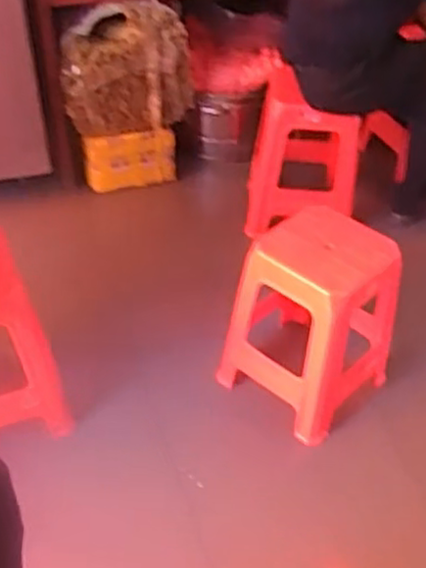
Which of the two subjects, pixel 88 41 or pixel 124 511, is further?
pixel 88 41

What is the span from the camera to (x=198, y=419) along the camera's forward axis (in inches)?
69.81

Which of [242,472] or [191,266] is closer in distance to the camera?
[242,472]

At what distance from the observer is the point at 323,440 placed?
1.767m

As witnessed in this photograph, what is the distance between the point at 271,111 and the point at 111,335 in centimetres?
96.3

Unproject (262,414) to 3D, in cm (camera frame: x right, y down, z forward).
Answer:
(13.9, 36.5, 180.1)

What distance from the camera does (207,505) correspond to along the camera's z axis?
61.96 inches

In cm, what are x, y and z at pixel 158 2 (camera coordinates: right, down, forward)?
(-17.5, -88.4, 238.3)

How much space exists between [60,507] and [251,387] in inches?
24.55

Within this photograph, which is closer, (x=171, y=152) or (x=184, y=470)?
(x=184, y=470)

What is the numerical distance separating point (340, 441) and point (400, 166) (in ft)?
3.830

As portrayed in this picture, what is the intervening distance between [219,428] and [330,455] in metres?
0.309

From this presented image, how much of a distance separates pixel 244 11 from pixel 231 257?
2.735 ft

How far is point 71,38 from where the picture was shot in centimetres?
233.7

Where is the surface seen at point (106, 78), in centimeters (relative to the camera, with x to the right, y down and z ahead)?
(-35.3, -65.7, 239.7)

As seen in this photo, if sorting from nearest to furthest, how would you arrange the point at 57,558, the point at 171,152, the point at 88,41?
1. the point at 57,558
2. the point at 88,41
3. the point at 171,152

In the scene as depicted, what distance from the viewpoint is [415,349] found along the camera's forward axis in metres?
1.923

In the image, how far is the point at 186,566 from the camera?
4.625ft

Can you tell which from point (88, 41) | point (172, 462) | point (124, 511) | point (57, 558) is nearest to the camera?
point (57, 558)

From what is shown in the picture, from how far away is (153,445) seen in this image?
1701 millimetres

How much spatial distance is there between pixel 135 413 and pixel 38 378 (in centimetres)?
26.7

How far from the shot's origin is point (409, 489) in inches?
64.25

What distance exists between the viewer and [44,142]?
2450mm
